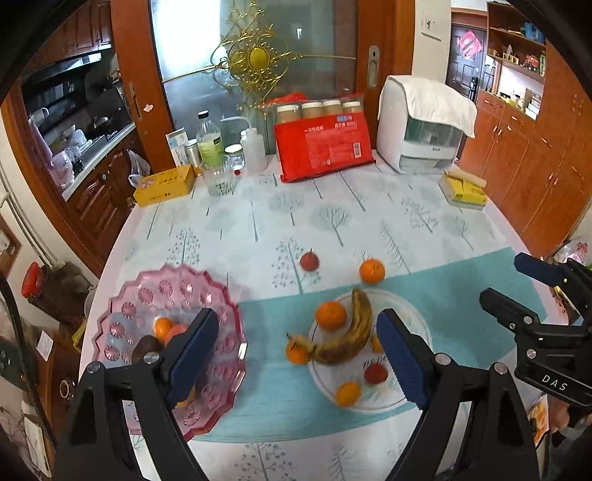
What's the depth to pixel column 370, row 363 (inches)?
12 inches.
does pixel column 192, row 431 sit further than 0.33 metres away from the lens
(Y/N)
N.
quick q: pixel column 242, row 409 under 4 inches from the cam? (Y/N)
N.
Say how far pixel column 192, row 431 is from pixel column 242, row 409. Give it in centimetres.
9 centimetres.
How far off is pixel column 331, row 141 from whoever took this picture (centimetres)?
54 centimetres.
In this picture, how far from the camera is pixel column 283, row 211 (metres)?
0.51 metres.
